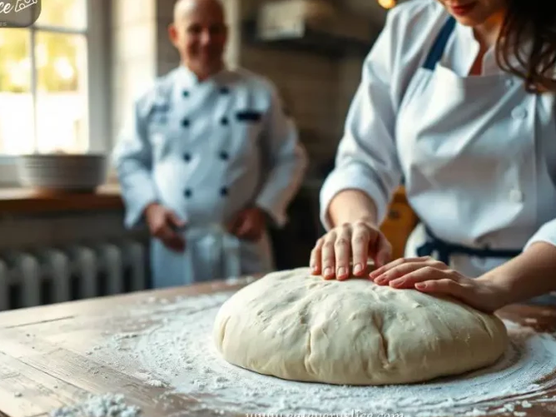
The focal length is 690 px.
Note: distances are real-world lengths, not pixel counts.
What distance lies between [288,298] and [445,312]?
243 millimetres

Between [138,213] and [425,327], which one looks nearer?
[425,327]

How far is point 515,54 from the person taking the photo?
124 cm

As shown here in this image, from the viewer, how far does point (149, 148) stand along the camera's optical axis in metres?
2.78

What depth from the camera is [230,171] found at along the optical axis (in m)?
2.64

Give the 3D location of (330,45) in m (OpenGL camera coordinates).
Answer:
(0.27, 0.82, -3.46)

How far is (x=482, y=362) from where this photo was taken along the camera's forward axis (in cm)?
97

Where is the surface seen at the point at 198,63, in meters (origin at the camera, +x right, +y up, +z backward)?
(-0.30, 0.56, -2.66)

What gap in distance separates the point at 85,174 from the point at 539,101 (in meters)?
1.84

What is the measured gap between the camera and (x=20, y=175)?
2.71 metres

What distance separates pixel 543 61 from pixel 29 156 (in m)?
1.94

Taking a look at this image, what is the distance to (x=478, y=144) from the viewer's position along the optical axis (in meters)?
1.29

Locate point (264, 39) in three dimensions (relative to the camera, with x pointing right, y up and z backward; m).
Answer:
(-0.06, 0.78, -3.20)

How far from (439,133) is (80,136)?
2204 mm

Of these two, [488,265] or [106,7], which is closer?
[488,265]

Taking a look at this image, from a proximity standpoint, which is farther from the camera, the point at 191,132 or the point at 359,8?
the point at 359,8

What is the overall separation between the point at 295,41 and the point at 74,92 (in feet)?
3.41

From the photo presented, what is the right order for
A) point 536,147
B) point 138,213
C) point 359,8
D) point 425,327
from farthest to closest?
point 359,8 → point 138,213 → point 536,147 → point 425,327

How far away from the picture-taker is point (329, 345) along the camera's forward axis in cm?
94

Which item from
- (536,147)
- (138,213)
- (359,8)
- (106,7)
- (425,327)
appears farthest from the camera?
(359,8)

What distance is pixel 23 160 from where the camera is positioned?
2.60 metres

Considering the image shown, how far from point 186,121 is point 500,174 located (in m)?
1.59

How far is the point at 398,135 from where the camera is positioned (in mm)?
1423
